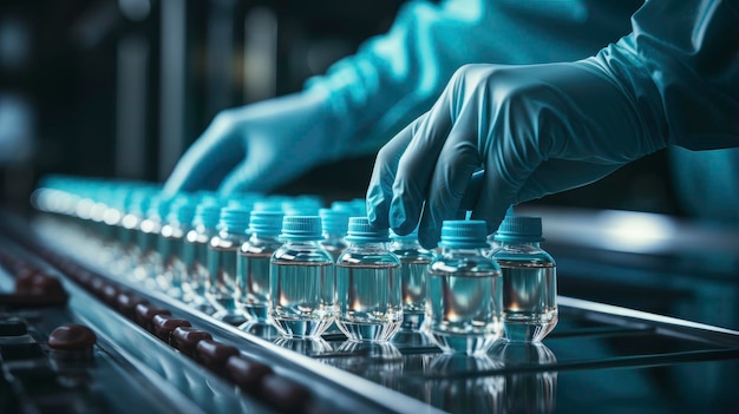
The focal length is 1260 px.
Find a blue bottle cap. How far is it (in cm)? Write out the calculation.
Pixel: (464, 234)
Edges: (442, 234), (486, 234)
Size in the image = 486 − 442 = 44 px
Actual size ≈ 2.3 cm
Distance from the camera = focal length × actual size / size in the image = 1260 × 2.3 / 44 = 65.9 cm
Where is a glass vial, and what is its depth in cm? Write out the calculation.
Pixel: (464, 291)
Edges: (463, 221), (464, 353)
Size in the image = √((464 − 463)² + (353 − 221)²) = 132 px
Actual size ≈ 7.1 cm
Distance from the camera = focal length × actual size / size in the image = 1260 × 7.1 / 132 = 67.8 cm
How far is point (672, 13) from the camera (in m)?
0.780
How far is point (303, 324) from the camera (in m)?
0.736
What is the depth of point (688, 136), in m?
0.801
